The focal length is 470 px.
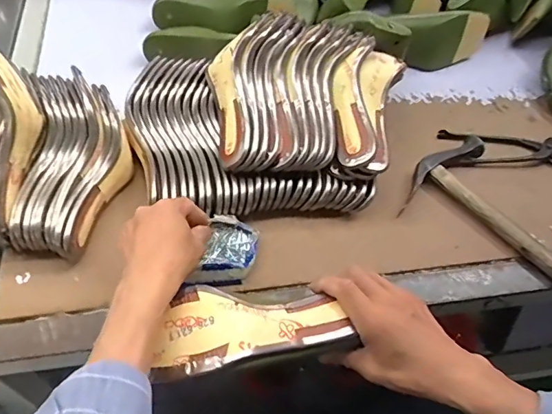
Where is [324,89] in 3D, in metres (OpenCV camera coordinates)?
(0.057, -0.142, 0.574)

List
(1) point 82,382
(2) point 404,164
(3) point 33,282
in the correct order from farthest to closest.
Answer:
(2) point 404,164
(3) point 33,282
(1) point 82,382

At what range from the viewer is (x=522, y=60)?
2.423 ft

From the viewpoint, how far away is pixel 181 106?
583mm

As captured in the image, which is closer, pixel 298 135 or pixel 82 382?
pixel 82 382

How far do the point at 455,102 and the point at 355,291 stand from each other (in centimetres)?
40.7

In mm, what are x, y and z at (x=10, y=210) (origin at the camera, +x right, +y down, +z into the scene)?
(-285, 3, 493)

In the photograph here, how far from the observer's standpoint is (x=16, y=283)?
0.492 m

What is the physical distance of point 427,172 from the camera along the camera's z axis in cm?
58.8

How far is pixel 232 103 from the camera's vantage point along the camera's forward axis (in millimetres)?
552

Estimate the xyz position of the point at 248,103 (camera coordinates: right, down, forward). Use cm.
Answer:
(-3.2, -12.1, 55.1)

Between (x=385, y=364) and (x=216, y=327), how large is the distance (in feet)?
0.479

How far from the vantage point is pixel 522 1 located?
2.794 ft

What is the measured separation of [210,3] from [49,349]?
1.760 ft

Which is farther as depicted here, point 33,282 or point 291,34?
point 291,34

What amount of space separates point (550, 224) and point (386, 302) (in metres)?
0.272

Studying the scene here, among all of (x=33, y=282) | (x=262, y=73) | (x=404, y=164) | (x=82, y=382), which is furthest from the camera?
(x=404, y=164)

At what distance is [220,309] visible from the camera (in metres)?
0.391

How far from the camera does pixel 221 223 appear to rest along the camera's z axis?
52.8cm

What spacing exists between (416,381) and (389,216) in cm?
22.0

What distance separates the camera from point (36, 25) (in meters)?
0.756

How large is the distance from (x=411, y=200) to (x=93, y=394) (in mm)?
423
